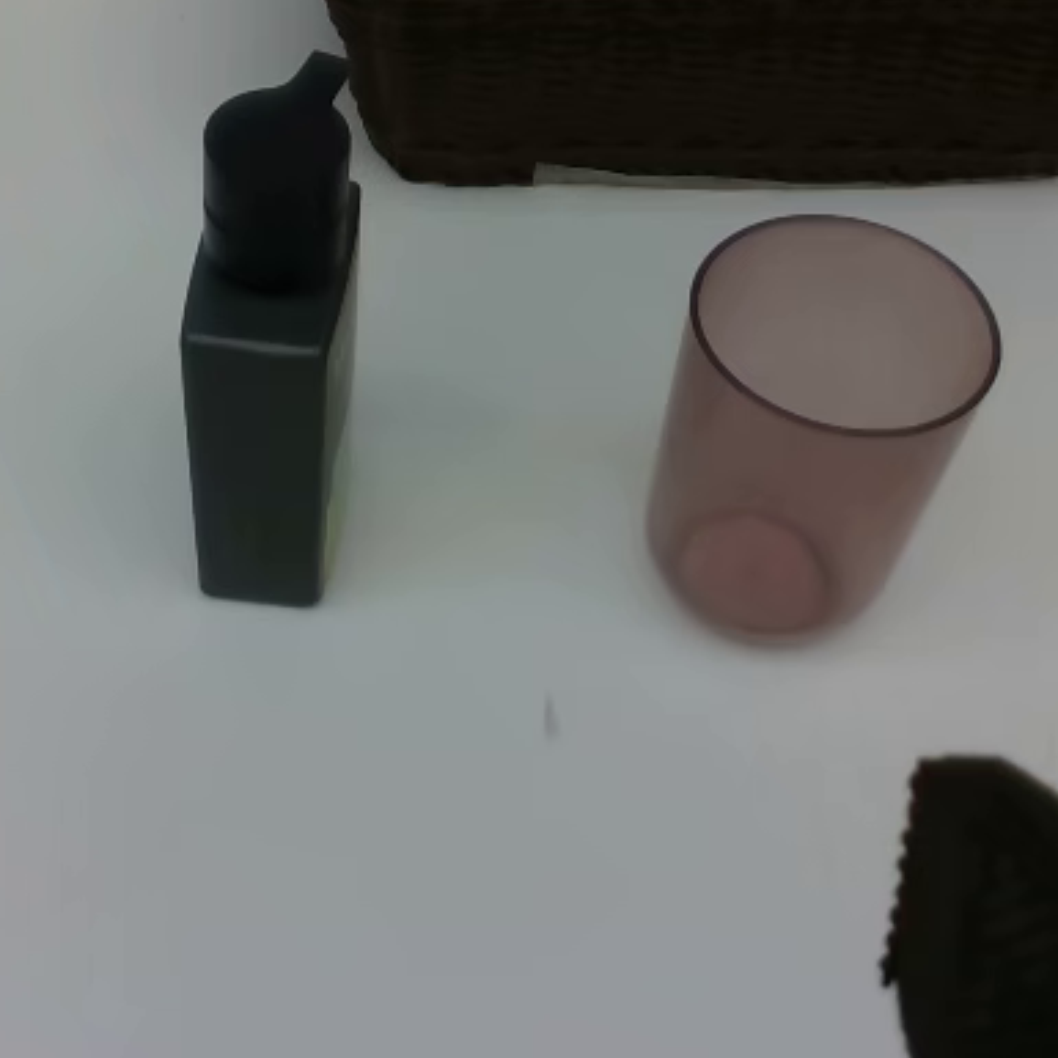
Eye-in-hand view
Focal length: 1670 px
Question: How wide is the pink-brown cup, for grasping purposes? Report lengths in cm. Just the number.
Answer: 6.3

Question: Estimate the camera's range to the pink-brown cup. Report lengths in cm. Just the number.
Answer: 41.5

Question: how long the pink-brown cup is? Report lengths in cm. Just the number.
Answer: 10.7

